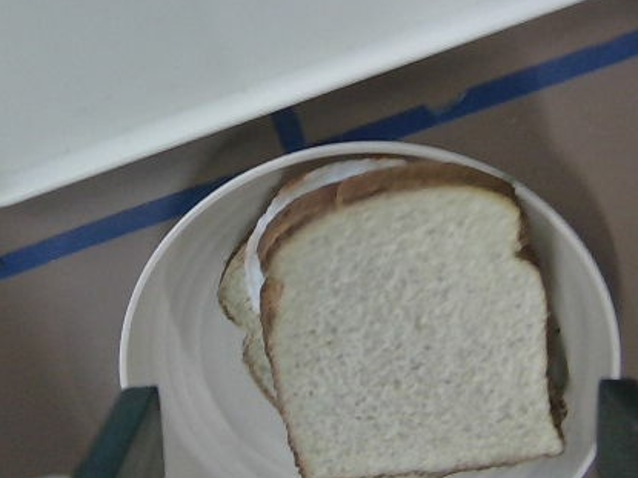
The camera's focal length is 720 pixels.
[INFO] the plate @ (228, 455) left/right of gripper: left
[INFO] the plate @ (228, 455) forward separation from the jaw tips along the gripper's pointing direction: 147 mm
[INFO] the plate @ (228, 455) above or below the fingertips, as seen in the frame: below
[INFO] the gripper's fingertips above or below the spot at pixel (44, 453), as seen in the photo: above
